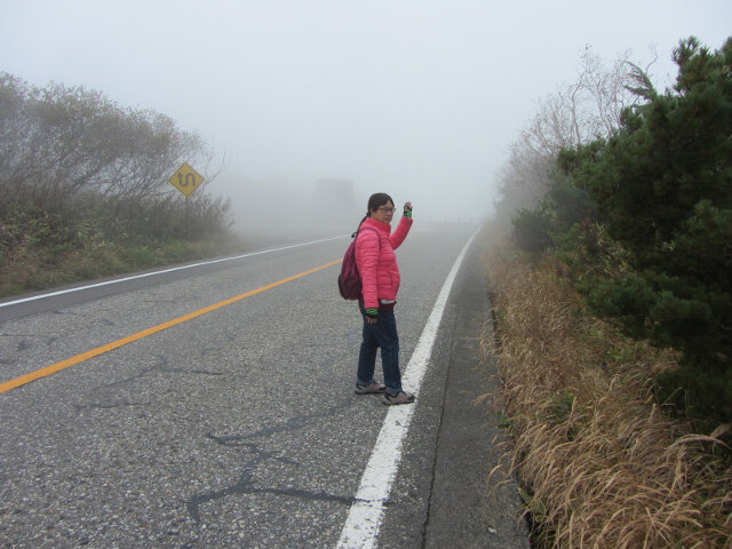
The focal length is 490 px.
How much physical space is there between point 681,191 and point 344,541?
2.35 m

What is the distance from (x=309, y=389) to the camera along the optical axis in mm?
3742

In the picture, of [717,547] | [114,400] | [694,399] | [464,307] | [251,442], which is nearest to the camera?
[717,547]

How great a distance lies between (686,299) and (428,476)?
1.57m

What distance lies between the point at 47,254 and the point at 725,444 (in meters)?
10.2

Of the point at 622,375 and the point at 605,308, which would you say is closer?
the point at 605,308

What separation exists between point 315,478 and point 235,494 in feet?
1.33

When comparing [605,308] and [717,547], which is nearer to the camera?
[717,547]

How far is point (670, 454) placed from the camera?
2.39 meters

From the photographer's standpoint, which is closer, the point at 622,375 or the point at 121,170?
the point at 622,375

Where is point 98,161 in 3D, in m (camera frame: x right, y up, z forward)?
(-6.63, 2.79, 12.08)

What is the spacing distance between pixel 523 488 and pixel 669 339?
1039 mm

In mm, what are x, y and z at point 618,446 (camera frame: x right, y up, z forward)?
(1310, -894, 2529)

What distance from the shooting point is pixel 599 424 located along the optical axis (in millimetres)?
2754

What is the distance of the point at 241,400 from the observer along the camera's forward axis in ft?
11.4

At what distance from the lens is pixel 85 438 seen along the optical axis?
114 inches

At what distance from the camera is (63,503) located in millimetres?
2283

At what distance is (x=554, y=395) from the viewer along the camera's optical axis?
3.21 meters

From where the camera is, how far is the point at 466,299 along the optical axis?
7324 millimetres

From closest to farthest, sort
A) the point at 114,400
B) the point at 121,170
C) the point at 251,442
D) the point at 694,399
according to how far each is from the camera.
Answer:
the point at 694,399 → the point at 251,442 → the point at 114,400 → the point at 121,170

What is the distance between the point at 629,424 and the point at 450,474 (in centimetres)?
103

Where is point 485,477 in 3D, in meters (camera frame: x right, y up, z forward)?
(0.63, -1.07, 2.57)

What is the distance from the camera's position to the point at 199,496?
236 cm
